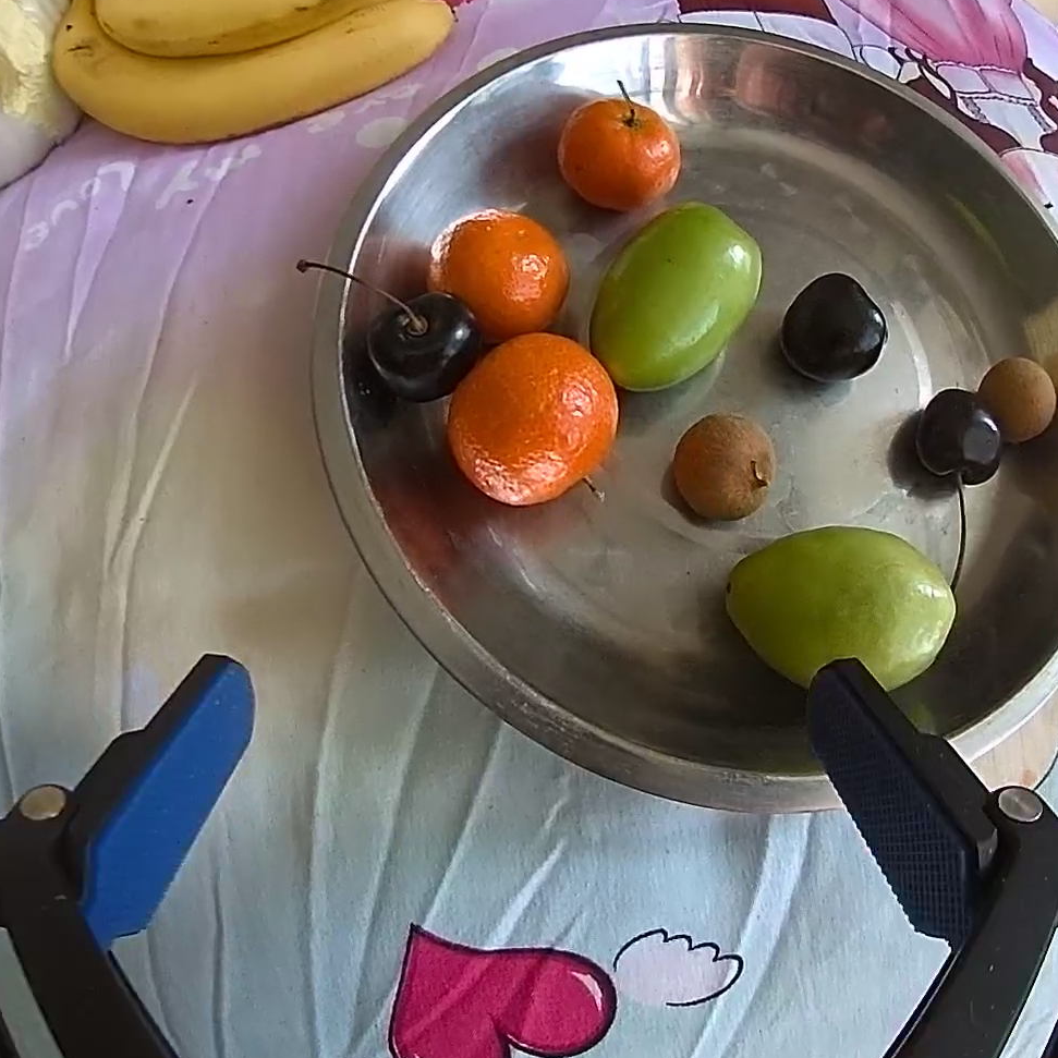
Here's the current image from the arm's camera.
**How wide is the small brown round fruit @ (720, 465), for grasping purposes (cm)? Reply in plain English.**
The real-world width of the small brown round fruit @ (720, 465) is close to 2.6 centimetres.

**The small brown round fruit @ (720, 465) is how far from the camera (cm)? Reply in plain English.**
The small brown round fruit @ (720, 465) sits 15.9 centimetres from the camera.

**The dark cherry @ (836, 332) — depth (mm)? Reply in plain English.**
Relative to the camera, the dark cherry @ (836, 332) sits at a depth of 165 millimetres.

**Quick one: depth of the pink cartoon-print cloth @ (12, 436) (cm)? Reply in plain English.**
The estimated depth of the pink cartoon-print cloth @ (12, 436) from the camera is 18.2 centimetres.

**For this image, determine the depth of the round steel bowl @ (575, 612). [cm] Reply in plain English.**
The round steel bowl @ (575, 612) is at a depth of 16.0 centimetres.

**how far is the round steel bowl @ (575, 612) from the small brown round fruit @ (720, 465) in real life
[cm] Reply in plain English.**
The small brown round fruit @ (720, 465) and the round steel bowl @ (575, 612) are 5.0 centimetres apart.

